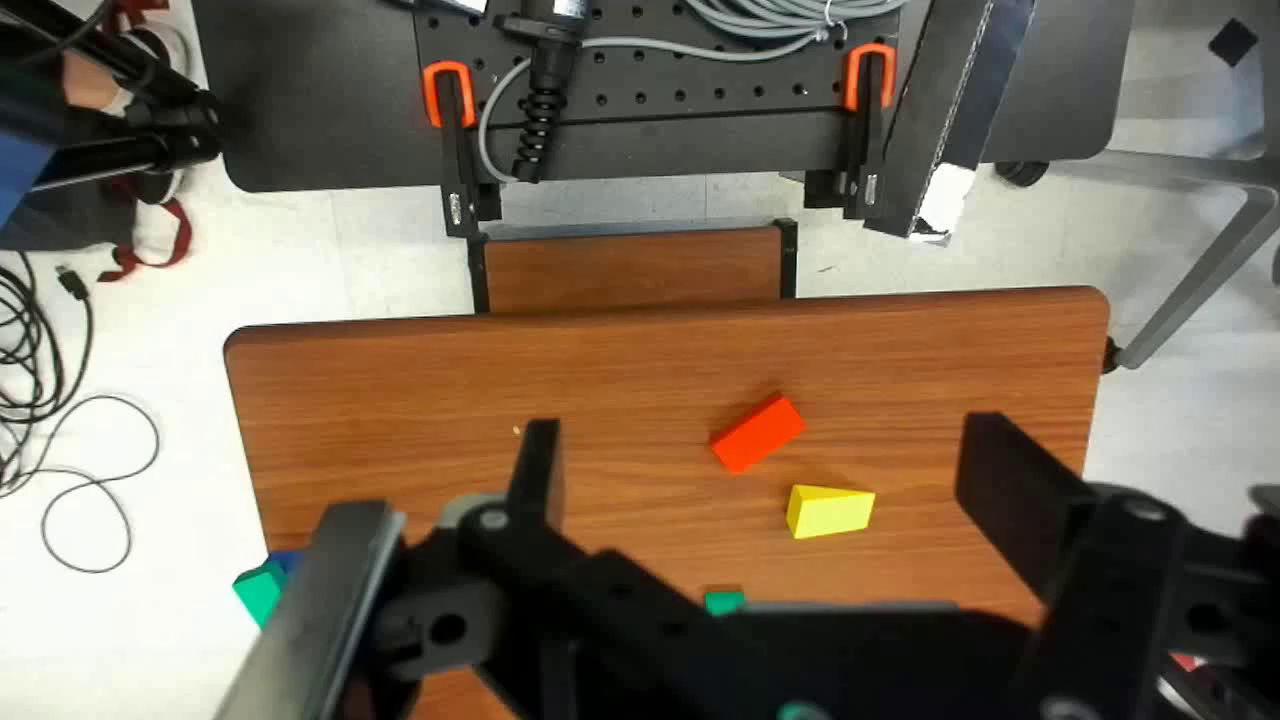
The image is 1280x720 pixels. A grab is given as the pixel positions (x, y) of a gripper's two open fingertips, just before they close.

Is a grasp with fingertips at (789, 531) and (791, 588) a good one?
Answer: No

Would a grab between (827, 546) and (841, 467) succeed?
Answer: Yes

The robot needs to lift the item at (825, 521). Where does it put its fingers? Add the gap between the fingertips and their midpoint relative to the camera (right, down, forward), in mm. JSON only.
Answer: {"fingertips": [[826, 537], [834, 476]], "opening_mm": 50, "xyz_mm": [139, 106, 532]}

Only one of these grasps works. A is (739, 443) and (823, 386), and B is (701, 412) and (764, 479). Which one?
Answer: B

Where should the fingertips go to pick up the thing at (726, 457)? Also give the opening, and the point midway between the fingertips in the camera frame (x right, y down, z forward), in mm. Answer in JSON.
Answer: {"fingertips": [[735, 405], [777, 456]], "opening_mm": 51, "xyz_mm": [82, 50, 511]}

